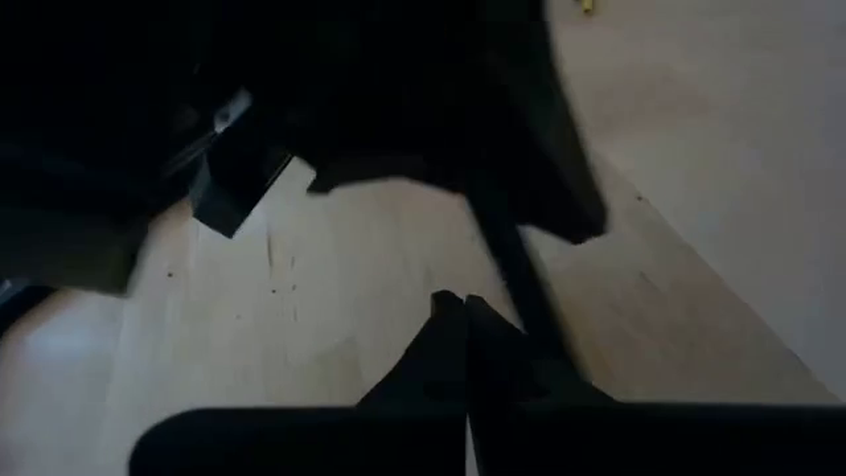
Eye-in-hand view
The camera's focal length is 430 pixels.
vertical offset, wrist-cam image, gripper line to the black shaft @ (520,270)

1.2 centimeters up

need to line the fingers up with the black shaft @ (520,270), which way, left or right?

right

